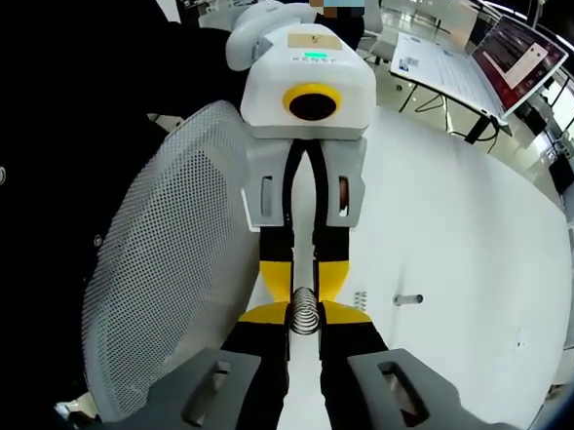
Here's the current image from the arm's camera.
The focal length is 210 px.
From where the picture was taken, the point at [430, 282] is about 10 inches away.
The camera sees the point at [306, 343] at a depth of 9 inches.
Of the point at [457, 204] and the point at [213, 277], the one farther from the camera is the point at [457, 204].
Taking the point at [151, 292] as the reference, the point at [411, 183] is farther away by 5 inches.
